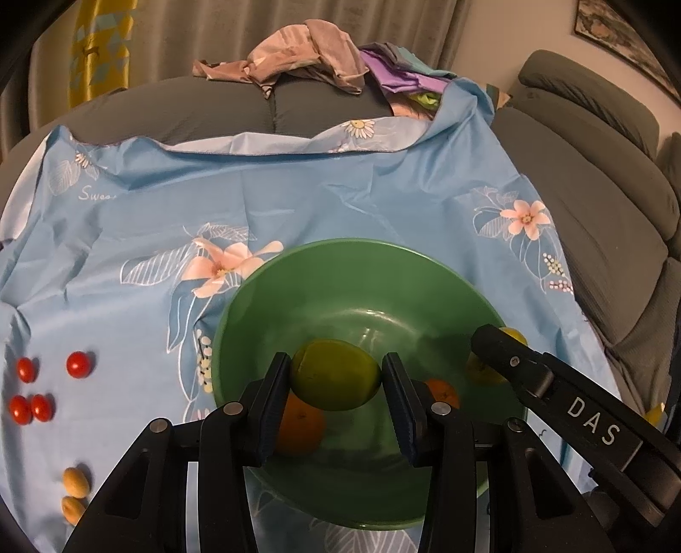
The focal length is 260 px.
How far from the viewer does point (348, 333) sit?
0.770 ft

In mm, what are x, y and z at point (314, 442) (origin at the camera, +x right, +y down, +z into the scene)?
(-16, 96, 147)

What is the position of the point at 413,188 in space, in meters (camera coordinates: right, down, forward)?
(0.156, -0.218, 0.504)

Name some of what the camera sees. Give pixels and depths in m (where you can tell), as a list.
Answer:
- grey sofa [596, 221]
- blue floral cloth [298, 204]
- green bowl [238, 306]: 0.159 m
- yellow-green oval fruit [336, 379]: 0.102 m

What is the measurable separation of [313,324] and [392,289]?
79 millimetres

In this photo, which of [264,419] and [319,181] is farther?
[319,181]

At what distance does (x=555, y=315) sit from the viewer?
0.30 m

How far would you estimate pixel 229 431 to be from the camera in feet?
0.21

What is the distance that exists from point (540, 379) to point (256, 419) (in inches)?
3.64

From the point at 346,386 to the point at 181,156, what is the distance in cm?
49.2

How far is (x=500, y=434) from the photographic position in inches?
2.50

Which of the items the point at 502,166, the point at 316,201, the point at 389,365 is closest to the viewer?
the point at 389,365

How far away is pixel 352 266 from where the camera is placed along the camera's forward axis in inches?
8.82

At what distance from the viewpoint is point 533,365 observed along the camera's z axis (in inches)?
3.01

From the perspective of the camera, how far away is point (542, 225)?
1.307ft

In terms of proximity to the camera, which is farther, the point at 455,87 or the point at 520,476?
the point at 455,87

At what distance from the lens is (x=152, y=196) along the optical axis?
345 millimetres

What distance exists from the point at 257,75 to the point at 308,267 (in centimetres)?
46.3
